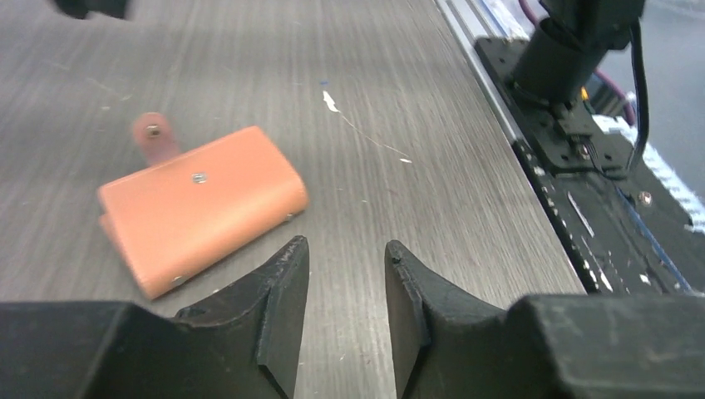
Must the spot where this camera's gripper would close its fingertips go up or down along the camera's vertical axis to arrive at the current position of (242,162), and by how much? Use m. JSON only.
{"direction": "up", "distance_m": 0.043}

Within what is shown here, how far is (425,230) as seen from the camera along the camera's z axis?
0.24 meters

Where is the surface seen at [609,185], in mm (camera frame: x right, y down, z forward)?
(205, -13, 282)

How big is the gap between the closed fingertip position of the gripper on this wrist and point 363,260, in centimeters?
7.8

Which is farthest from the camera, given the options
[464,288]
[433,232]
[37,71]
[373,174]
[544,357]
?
[37,71]

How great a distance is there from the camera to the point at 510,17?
1.487 feet

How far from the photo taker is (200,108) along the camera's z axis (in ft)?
0.97

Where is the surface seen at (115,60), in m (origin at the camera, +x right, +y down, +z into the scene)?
(-0.215, -0.129, 0.324)

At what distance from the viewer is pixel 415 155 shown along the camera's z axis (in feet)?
0.94

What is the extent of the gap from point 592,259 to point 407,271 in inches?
7.99

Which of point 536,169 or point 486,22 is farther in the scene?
point 486,22

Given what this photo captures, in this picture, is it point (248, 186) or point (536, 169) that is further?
point (536, 169)

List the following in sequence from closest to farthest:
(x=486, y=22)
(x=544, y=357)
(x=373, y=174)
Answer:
(x=544, y=357), (x=373, y=174), (x=486, y=22)

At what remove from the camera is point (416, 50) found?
0.39 metres

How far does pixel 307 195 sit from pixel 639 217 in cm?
24.5

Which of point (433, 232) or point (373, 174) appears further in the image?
point (373, 174)

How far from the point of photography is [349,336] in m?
0.20

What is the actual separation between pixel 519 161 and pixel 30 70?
42.0cm

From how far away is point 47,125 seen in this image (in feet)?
0.87

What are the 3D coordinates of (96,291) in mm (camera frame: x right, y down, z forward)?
(-141, 49, 195)

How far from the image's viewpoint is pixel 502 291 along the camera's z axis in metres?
0.22

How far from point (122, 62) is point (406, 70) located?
266 millimetres

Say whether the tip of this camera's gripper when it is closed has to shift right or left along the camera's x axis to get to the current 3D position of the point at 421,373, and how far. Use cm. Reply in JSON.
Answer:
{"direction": "right", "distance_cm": 1.6}

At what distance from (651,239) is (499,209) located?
110 mm

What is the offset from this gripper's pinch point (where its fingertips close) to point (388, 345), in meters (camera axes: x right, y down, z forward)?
(0.022, 0.060, 0.045)

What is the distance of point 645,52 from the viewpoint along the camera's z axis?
444 mm

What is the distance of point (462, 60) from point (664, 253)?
254 millimetres
